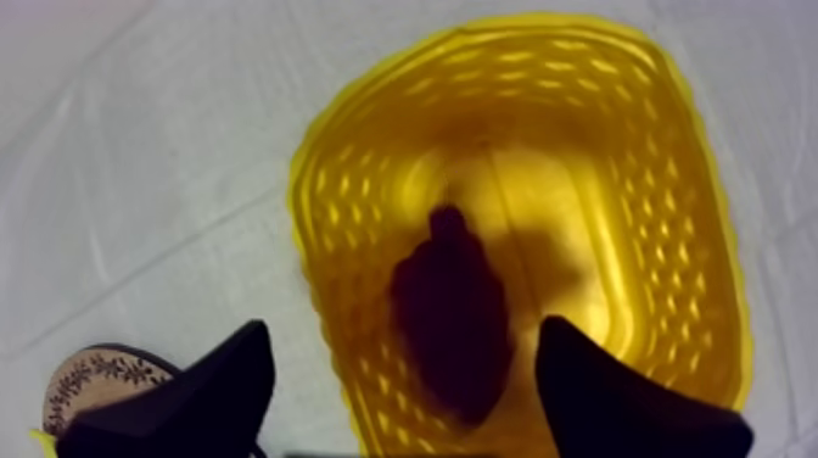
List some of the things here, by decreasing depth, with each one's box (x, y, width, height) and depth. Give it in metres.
1. round wooden coaster: [43, 345, 136, 92], 0.323 m
2. yellow plastic basket: [290, 13, 461, 444], 0.277 m
3. dark purple grape bunch: [391, 206, 123, 220], 0.274 m

